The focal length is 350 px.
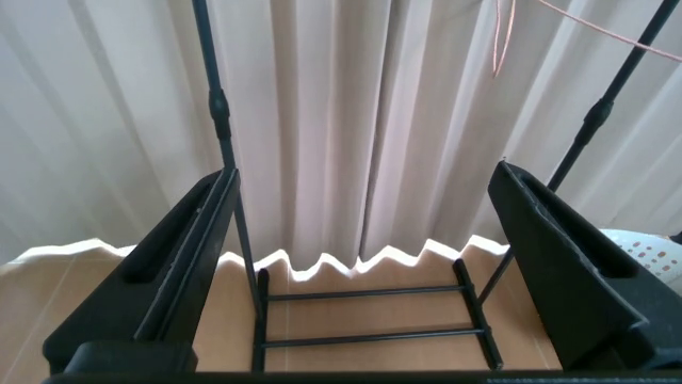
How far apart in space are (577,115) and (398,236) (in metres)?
0.68

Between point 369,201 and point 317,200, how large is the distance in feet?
0.55

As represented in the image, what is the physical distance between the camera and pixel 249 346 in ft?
3.67

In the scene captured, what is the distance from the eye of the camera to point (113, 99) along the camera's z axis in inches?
33.44

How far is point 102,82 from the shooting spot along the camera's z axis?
0.82 meters

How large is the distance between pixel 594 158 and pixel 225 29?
1145 mm

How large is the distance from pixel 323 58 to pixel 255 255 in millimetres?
778

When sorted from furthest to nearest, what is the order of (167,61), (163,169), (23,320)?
(23,320) → (163,169) → (167,61)

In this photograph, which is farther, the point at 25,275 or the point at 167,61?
the point at 25,275

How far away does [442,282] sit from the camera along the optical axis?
1324mm

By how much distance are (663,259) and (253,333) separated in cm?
134.1

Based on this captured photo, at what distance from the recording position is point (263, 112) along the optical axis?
89.5 cm

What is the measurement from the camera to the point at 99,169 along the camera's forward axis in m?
1.03

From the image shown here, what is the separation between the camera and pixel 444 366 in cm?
110.5

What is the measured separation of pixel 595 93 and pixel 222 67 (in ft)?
3.17

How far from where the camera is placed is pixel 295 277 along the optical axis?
1307mm

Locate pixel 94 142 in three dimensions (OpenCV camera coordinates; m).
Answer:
(-0.677, -0.133, 0.954)

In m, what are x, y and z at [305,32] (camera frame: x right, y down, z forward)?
(-0.076, -0.345, 0.760)

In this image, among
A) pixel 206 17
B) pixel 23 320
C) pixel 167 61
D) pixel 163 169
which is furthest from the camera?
pixel 23 320

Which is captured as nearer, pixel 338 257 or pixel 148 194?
pixel 148 194

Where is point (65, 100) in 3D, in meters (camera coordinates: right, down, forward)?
(-0.686, -0.224, 0.865)

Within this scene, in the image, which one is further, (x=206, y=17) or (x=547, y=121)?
(x=547, y=121)

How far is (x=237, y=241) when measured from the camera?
125.8 centimetres
